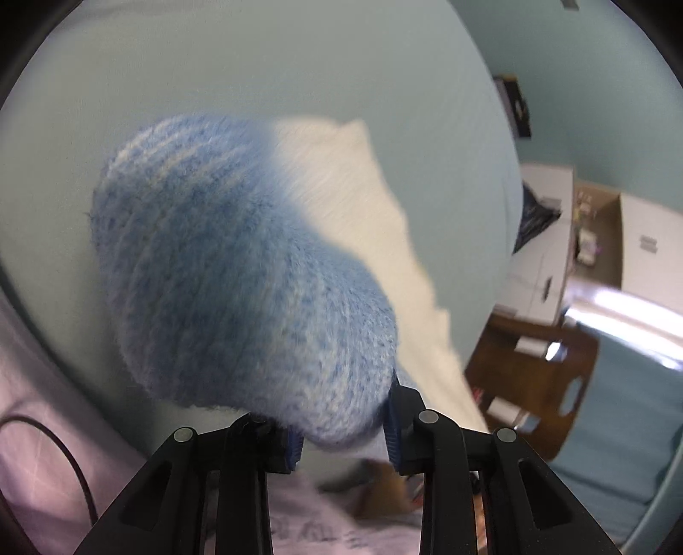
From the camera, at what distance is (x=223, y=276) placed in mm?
64

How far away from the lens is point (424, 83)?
26.7cm

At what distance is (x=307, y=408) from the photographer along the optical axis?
0.244ft

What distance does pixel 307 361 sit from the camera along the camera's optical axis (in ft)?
0.237

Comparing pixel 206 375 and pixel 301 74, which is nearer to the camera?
pixel 206 375

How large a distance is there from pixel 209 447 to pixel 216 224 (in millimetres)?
68

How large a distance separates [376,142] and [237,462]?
10.97 inches

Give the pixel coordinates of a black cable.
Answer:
(74, 464)

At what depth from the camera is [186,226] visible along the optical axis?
2.37 inches

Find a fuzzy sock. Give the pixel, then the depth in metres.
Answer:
[239, 264], 0.066 metres

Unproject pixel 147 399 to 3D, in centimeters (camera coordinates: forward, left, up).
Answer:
(15.4, 15.8, -8.5)

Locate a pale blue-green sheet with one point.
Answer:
(298, 63)

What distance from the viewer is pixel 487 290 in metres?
0.628

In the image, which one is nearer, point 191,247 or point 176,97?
point 191,247

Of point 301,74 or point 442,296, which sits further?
point 442,296

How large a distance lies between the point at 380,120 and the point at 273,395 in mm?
274

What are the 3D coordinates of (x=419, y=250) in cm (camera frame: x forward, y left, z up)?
(34.2, -10.3, 5.7)

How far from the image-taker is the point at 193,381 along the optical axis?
0.063 meters

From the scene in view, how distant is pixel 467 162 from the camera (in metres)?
0.388
